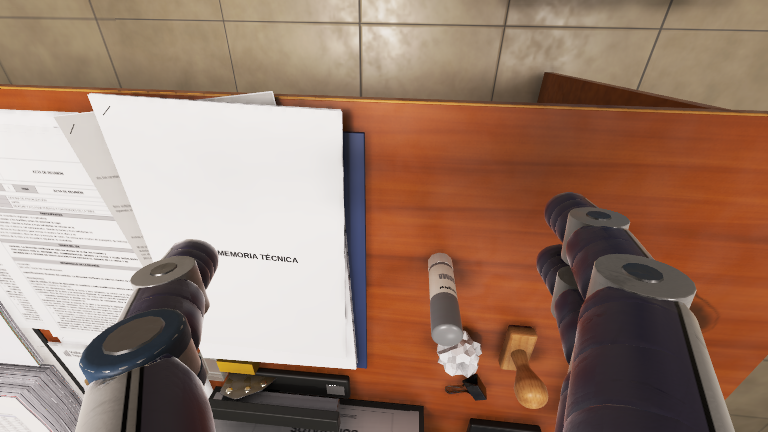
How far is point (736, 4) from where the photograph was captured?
77.8 centimetres

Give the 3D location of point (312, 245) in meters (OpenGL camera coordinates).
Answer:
(-0.071, -0.029, -0.307)

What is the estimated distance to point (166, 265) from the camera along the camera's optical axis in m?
0.10

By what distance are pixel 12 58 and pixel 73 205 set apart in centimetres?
122.3

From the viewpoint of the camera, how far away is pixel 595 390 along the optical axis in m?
0.05

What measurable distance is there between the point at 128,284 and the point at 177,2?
2.978 ft

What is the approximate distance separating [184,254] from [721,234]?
1.363ft

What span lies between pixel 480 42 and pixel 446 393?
0.87 m

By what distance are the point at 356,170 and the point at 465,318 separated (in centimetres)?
21.6

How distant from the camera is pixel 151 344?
7.0 cm

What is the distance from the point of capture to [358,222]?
307mm

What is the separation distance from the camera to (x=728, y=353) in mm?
350

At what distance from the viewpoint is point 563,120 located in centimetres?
24.9

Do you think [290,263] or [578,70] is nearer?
[290,263]

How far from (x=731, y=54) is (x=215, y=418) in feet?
4.62

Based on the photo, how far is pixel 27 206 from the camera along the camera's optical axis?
1.110ft

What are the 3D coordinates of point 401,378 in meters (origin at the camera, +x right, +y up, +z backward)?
(0.024, -0.224, -0.428)

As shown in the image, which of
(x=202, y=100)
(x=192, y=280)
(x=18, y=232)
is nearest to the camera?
(x=192, y=280)

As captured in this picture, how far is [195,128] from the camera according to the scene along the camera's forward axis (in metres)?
0.26

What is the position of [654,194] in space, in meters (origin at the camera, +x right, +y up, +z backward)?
(0.236, 0.019, -0.271)

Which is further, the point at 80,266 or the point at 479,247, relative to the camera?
the point at 80,266

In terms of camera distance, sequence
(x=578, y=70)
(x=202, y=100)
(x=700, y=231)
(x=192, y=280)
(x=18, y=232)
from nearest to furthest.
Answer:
(x=192, y=280) → (x=202, y=100) → (x=700, y=231) → (x=18, y=232) → (x=578, y=70)

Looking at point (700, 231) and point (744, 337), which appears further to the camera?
point (744, 337)
